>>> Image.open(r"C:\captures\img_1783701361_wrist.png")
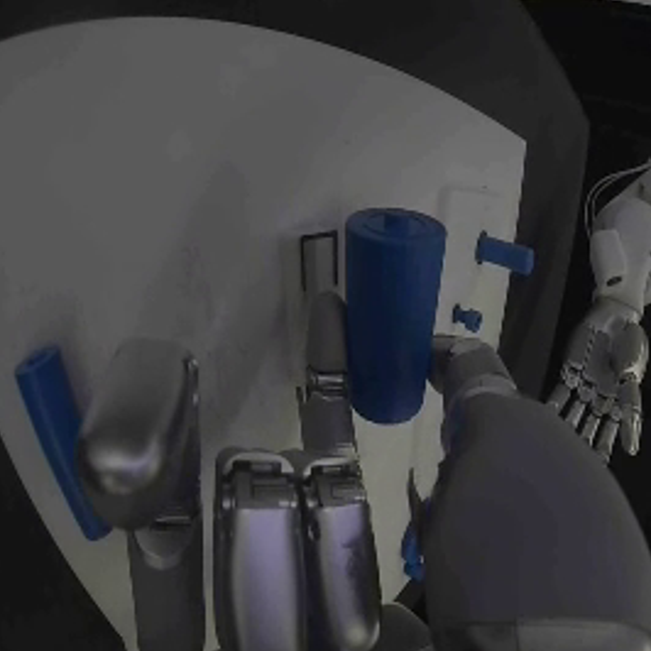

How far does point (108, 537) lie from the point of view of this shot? 0.102 m
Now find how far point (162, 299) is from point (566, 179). 0.568 m
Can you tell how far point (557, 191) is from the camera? 0.401 m
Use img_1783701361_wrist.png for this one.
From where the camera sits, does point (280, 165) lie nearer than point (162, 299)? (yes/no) no
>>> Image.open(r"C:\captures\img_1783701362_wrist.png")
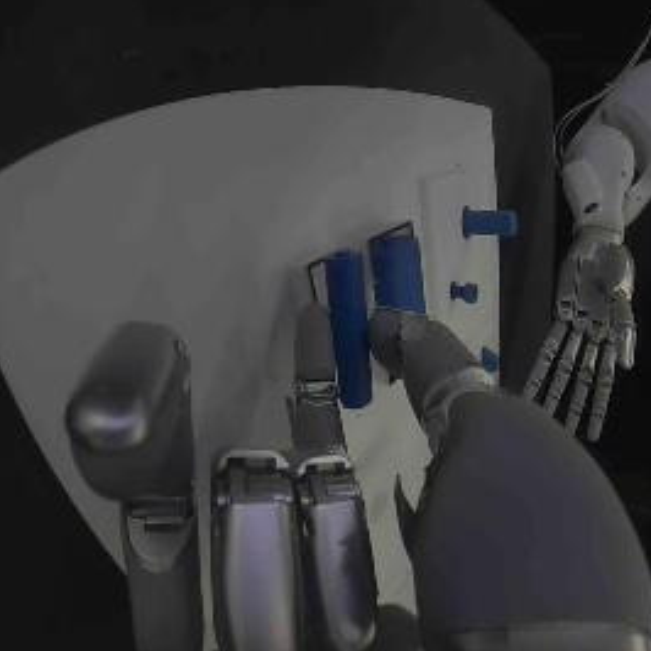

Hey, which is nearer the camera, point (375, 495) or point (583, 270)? point (375, 495)
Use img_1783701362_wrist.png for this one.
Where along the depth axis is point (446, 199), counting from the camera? 0.251 m
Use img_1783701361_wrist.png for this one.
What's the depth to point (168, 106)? 0.099 m
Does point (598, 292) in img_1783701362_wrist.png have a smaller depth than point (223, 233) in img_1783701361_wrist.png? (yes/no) no
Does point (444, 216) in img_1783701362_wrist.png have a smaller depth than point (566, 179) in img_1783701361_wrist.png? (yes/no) yes
